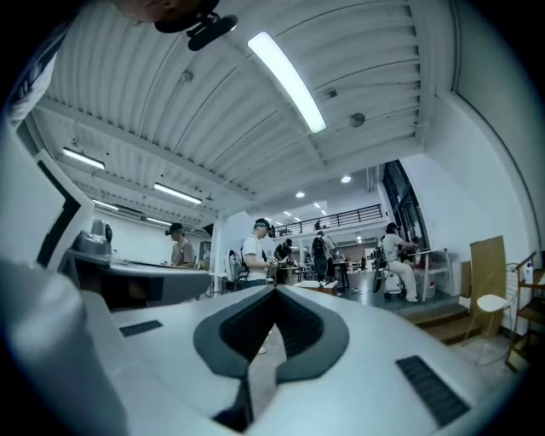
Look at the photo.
* **closer: the spot at pixel (204, 123) or the spot at pixel (301, 144):** spot at pixel (204, 123)
* **the spot at pixel (180, 199) depth (from camera) (feet):** 10.7
* **farther of the spot at pixel (346, 165) and the spot at pixel (286, 166):** spot at pixel (286, 166)
